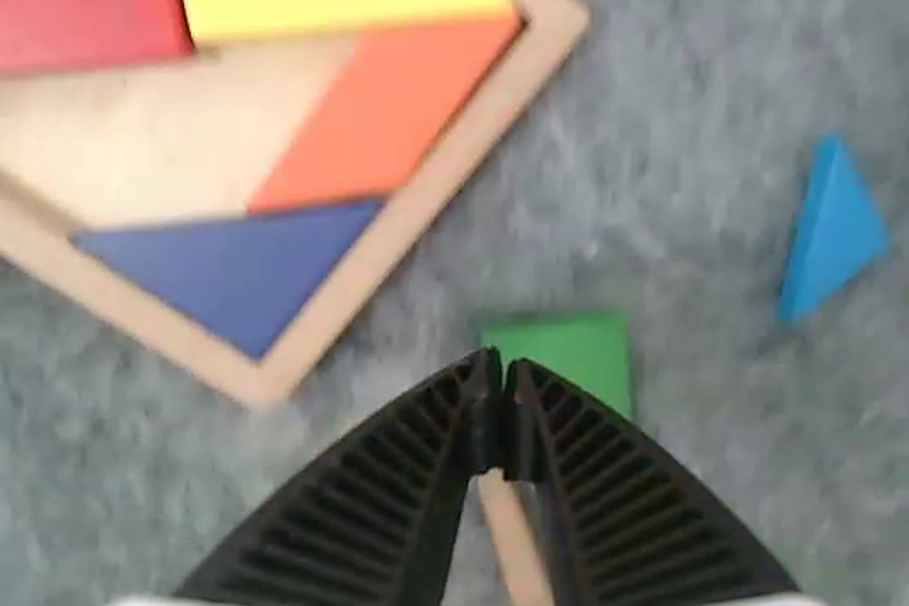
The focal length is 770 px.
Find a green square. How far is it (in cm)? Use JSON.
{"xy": [582, 347], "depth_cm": 18.8}
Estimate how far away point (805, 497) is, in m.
0.216
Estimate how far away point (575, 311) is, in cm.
19.5
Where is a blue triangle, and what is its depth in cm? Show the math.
Location: (241, 275)
Edges: (227, 221), (241, 350)
Size in pixels = sqrt((241 - 227)^2 + (350 - 221)^2) = 130 px
True size: about 3.0 cm
Distance = focal length * true size / size in pixels = 770 * 3.0 / 130 = 17.8 cm
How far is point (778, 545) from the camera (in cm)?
21.8
